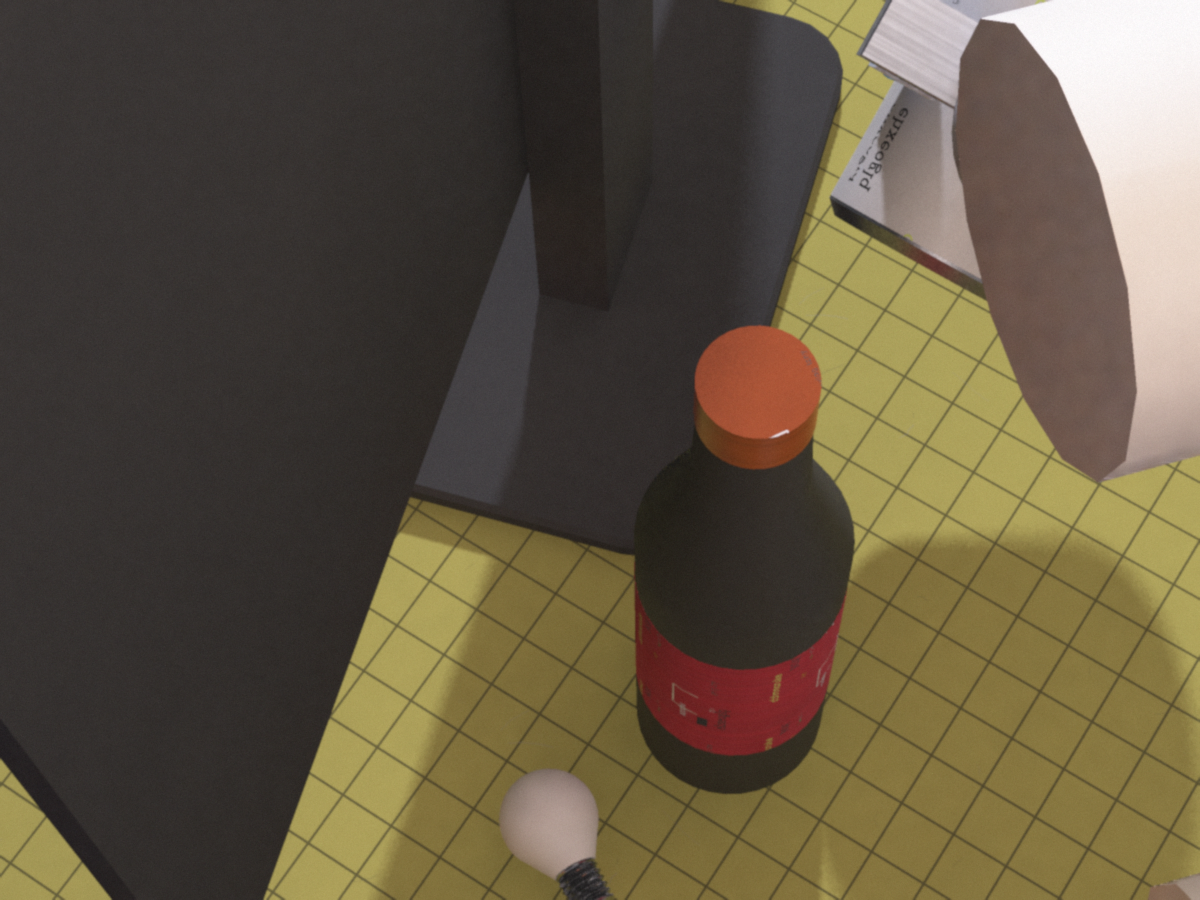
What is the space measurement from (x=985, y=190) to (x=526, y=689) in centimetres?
29.3

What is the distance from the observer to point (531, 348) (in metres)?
0.82

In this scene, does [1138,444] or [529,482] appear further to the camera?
[529,482]

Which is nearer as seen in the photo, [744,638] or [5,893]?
[744,638]

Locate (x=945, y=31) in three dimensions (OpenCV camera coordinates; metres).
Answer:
(0.096, -0.116, 0.665)

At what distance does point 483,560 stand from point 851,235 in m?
0.18

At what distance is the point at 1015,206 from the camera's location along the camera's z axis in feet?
1.73

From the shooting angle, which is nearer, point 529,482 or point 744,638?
point 744,638

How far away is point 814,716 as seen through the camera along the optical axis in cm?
73.3

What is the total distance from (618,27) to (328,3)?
20.6cm

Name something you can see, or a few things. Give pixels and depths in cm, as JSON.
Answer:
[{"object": "bottle", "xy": [741, 573], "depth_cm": 61.9}]

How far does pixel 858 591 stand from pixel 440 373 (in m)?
0.17

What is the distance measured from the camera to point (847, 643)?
30.84 inches

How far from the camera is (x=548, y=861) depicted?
2.400ft

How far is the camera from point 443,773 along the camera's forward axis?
0.77m

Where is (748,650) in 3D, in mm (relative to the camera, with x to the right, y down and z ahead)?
(40, 54, 645)

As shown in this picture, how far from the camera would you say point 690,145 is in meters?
0.85

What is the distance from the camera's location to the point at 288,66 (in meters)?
0.50
